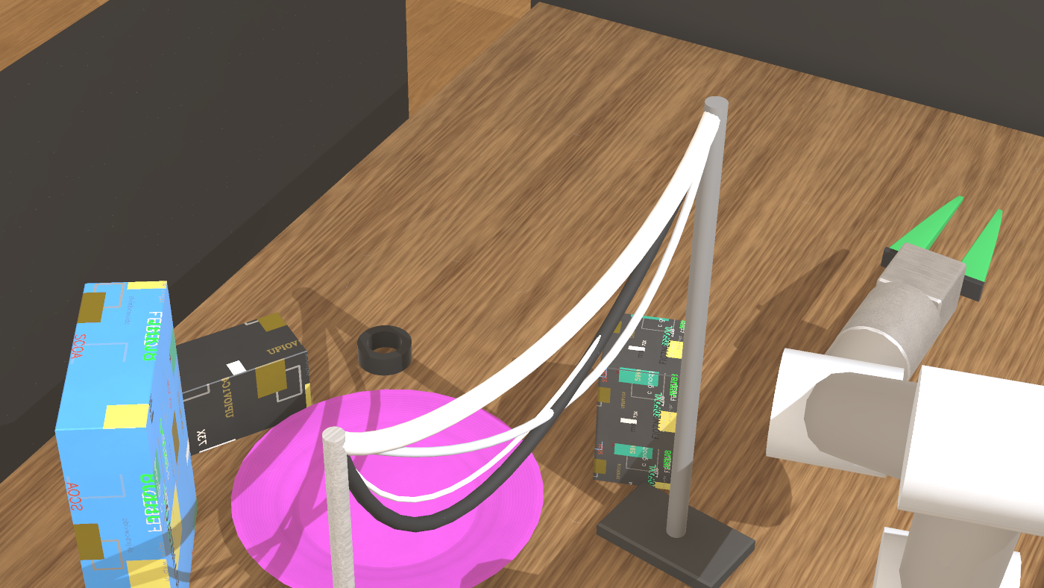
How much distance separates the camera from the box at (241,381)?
1.52 m.
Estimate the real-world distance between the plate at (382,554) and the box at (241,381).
0.20 m.
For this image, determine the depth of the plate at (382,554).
1.44 m.
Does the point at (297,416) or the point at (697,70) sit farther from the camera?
The point at (697,70).
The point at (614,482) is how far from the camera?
1.52 m.
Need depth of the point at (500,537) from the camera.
1.45 m.
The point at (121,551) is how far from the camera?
1.28 m.
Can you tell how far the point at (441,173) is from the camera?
1.89 m.
